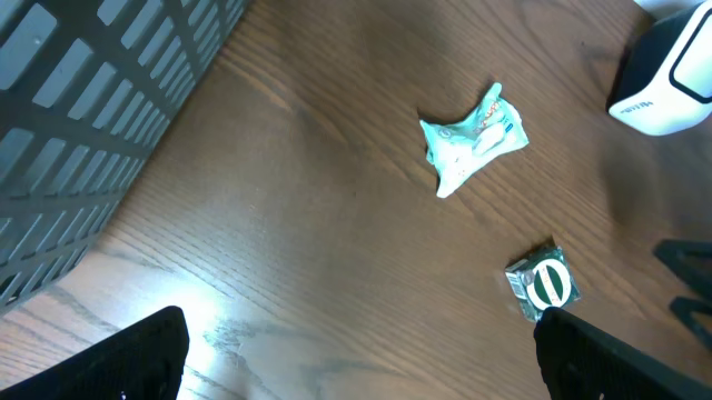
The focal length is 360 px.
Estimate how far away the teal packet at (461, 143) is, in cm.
37.8
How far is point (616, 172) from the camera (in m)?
0.443
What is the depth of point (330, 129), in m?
0.358
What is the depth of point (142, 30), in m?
0.179
